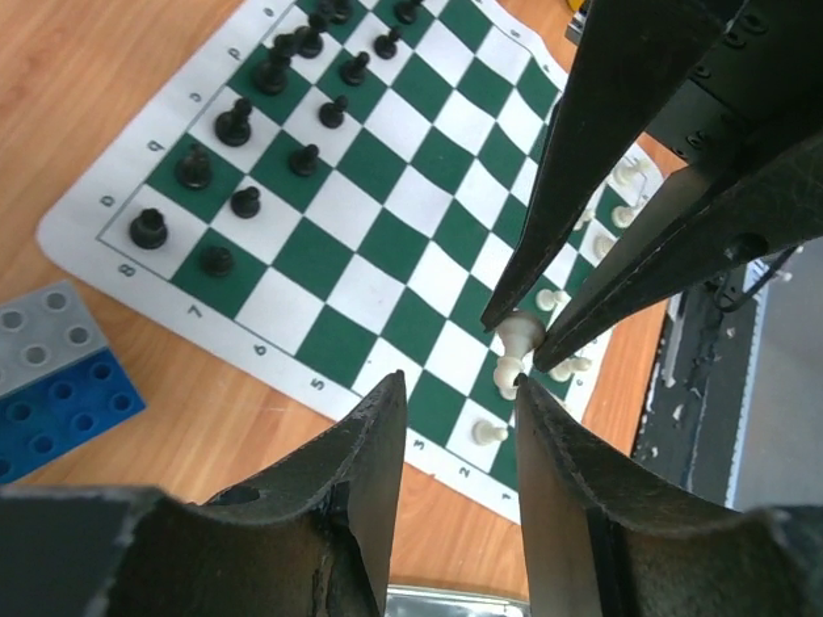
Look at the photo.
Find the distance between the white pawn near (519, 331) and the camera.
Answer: approx. 18.7 centimeters
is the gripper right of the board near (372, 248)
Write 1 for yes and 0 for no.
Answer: 1
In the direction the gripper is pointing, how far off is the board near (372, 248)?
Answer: approx. 17.3 centimeters
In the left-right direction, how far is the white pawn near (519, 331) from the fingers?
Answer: 1.9 centimeters to the right
